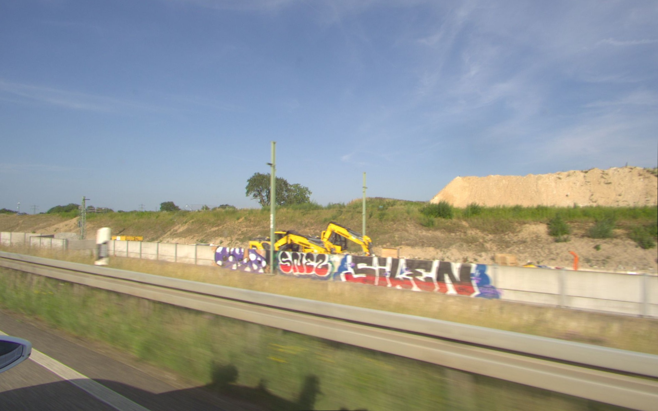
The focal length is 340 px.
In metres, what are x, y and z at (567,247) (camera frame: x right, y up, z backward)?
(25.31, -3.70, -35.75)

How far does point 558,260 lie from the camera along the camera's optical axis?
34.4 metres

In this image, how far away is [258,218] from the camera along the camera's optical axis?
193 feet

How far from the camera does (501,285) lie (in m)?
14.8

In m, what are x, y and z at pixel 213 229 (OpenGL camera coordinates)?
(-20.81, -3.05, -60.54)

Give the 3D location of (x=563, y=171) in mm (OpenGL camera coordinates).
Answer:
(40007, 6578, -57571)

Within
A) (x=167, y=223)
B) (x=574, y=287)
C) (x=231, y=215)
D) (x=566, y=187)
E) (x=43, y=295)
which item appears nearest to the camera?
(x=43, y=295)

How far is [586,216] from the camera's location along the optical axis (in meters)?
39.9

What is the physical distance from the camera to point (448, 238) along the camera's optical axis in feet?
137

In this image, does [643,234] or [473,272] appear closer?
[473,272]

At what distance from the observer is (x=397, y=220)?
45806 mm

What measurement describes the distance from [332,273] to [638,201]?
166 ft

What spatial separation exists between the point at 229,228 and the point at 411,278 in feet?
153

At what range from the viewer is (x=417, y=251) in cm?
3961

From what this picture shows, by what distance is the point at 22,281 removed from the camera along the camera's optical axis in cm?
651

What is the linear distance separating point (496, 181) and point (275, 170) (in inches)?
1972

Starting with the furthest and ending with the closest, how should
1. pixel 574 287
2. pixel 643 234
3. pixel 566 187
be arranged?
pixel 566 187 > pixel 643 234 > pixel 574 287

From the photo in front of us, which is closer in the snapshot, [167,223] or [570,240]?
[570,240]

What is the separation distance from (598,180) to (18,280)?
66215 millimetres

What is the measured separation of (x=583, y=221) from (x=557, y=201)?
42.8ft

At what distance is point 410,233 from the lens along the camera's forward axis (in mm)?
42810

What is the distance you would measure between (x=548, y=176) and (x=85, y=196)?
83.4 meters
